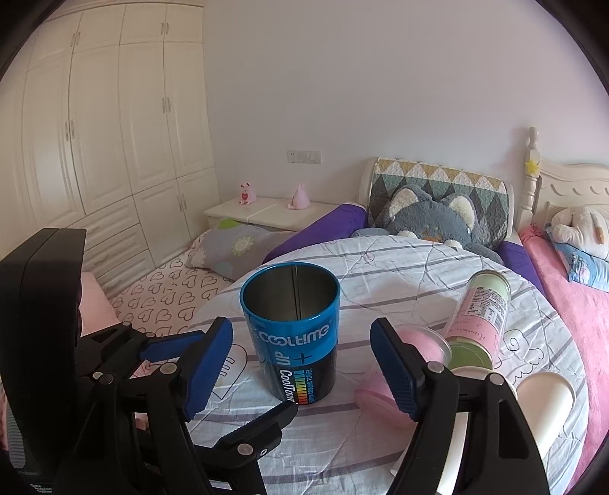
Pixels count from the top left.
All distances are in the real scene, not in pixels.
The distance from the spot at 360,347 to the spot at 260,401 is 11.7 cm.
The spot at 302,400 is at a depth of 17.3 cm.
The range from the camera to the spot at 260,401 is 18.3 cm.
